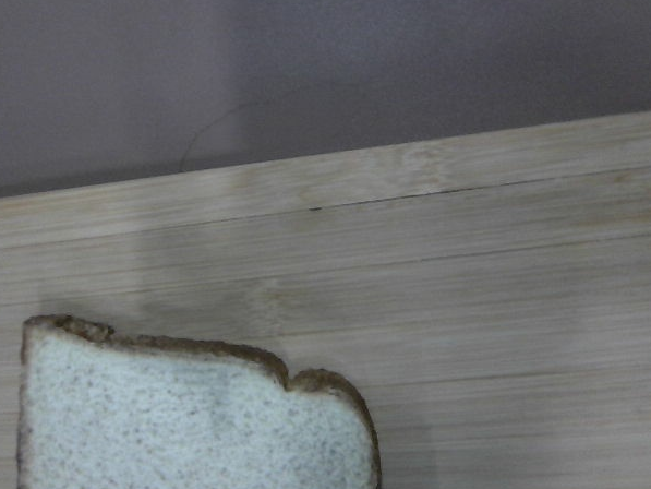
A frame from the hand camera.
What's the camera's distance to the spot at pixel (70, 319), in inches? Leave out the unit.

7.6

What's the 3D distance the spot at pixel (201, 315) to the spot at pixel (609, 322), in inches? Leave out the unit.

5.7

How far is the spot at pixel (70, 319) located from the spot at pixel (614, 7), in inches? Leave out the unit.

9.1

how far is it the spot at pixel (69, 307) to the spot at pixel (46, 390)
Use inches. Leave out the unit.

1.2

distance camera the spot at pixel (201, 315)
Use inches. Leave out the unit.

7.5

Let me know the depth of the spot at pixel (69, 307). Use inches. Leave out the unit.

7.8

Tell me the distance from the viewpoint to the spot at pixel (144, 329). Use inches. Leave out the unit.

7.7

